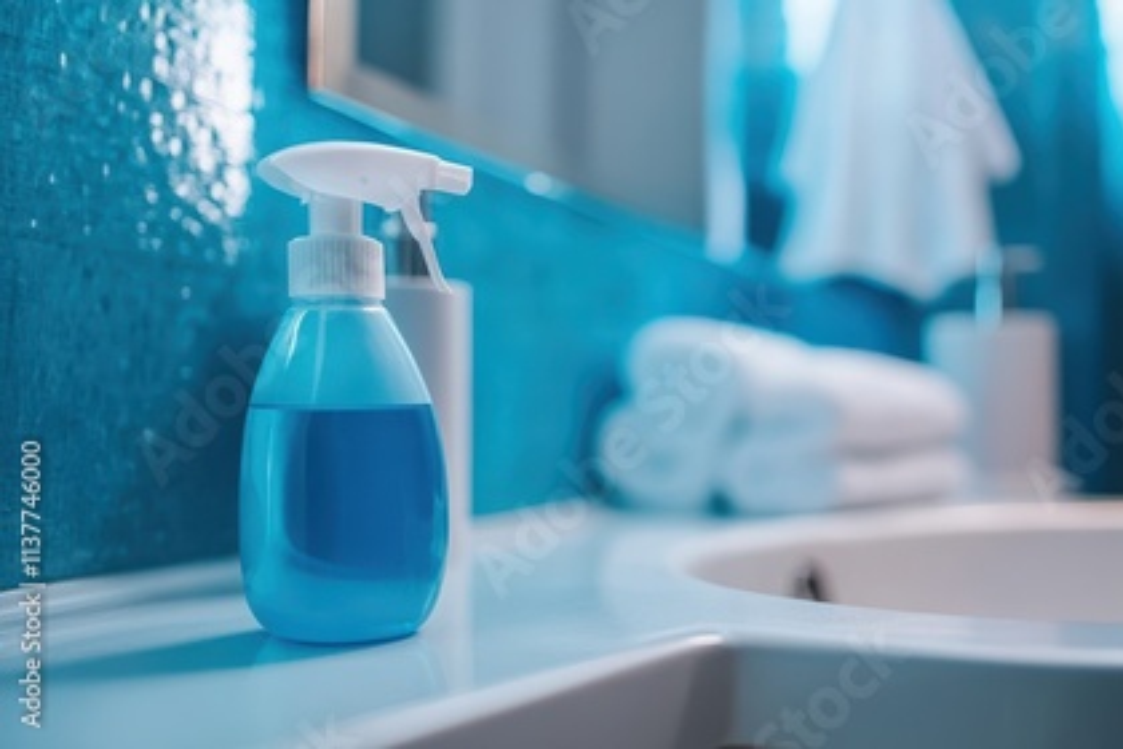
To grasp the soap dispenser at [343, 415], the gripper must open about 0.075m.
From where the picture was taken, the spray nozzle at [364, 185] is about 0.720m away.
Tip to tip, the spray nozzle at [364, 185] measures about 0.085m.
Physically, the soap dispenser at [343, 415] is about 0.199m in length.
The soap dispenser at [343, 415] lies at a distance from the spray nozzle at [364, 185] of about 0.097m.
